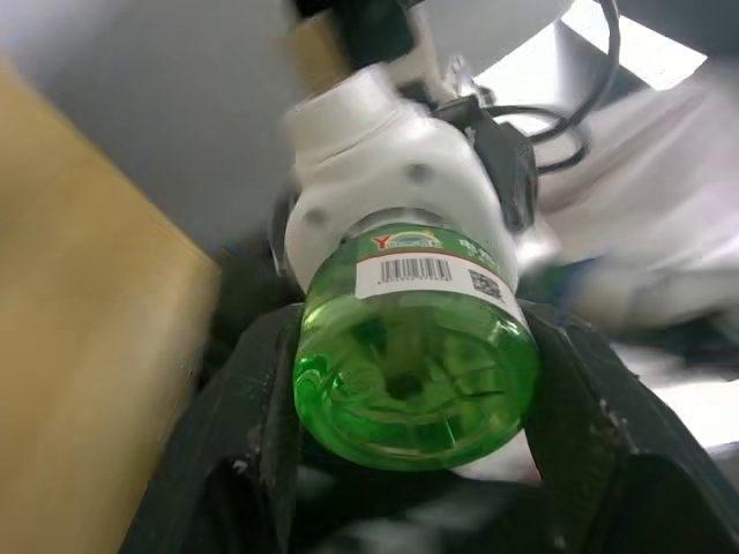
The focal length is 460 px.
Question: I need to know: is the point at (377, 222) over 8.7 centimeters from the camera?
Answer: Yes

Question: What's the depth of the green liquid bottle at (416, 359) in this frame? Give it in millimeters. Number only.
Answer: 72

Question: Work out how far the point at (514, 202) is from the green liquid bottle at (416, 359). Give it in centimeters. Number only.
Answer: 6.8

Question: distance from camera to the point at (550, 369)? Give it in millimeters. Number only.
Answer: 74

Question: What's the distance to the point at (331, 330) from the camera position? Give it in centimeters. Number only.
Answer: 7.0

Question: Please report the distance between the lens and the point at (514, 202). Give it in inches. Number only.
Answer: 4.8

